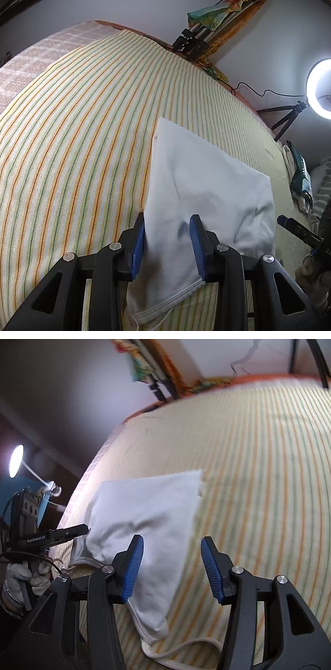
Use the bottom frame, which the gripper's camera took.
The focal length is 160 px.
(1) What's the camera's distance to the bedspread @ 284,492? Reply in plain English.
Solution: The depth of the bedspread @ 284,492 is 11.6 cm.
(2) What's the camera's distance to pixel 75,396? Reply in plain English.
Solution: The depth of pixel 75,396 is 56.2 cm.
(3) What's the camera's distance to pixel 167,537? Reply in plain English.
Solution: The depth of pixel 167,537 is 16.3 cm.
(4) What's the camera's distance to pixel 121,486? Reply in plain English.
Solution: The depth of pixel 121,486 is 26.4 cm.
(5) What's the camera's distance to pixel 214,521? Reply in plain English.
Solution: The depth of pixel 214,521 is 14.8 cm.
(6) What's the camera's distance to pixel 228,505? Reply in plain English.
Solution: The depth of pixel 228,505 is 14.8 cm.
